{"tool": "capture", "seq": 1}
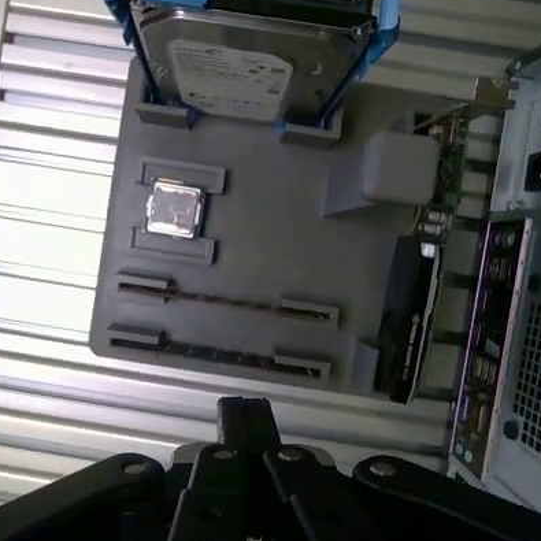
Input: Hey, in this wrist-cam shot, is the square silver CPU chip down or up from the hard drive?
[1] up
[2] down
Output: 2
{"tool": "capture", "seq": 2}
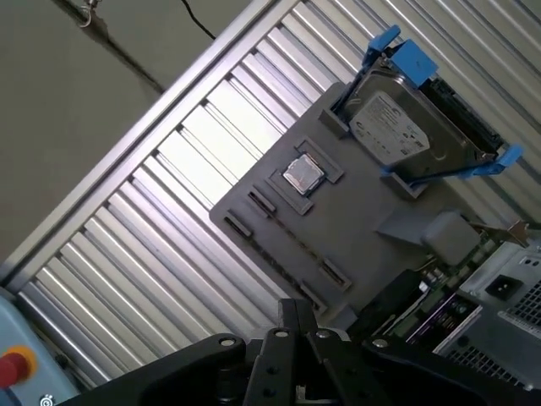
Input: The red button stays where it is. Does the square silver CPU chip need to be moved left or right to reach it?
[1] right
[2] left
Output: 2
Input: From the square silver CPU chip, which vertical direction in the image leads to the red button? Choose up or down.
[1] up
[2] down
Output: 2
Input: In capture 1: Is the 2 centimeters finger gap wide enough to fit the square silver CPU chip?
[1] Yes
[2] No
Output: 2
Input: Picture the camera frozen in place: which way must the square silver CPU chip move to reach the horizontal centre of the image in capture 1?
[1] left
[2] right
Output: 2
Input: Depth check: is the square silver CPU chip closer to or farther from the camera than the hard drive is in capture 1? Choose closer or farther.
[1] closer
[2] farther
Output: 2
